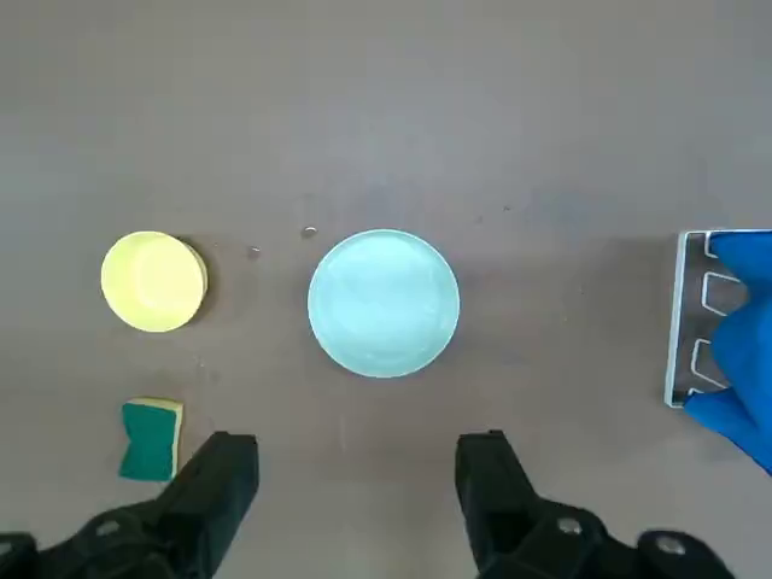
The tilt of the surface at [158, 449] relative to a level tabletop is 2°.
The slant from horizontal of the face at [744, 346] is 89°.
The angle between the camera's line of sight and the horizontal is 80°.
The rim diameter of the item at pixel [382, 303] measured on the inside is 172 mm.
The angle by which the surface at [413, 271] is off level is 2°.
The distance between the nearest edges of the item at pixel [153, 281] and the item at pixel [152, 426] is 104 mm.
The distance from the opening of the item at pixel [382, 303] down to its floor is 15 mm.
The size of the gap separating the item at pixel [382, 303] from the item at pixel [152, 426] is 203 mm.
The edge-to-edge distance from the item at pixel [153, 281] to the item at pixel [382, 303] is 116 mm.
